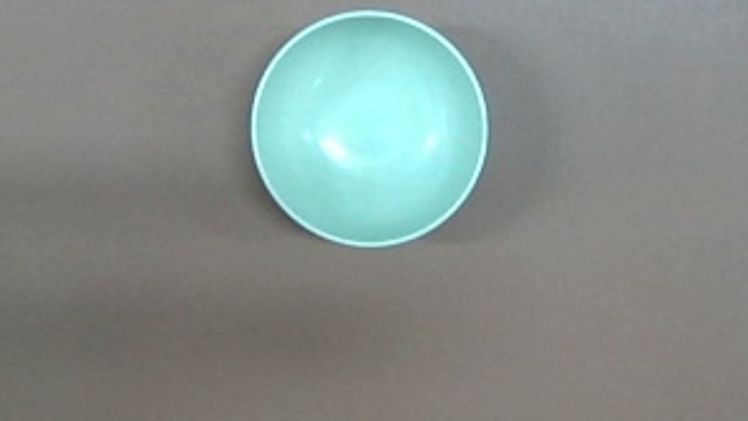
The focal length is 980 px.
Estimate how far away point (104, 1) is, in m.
0.604
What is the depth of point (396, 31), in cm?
58.3
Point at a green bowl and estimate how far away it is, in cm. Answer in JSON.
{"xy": [366, 107], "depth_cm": 60.3}
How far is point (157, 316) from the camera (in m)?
0.633
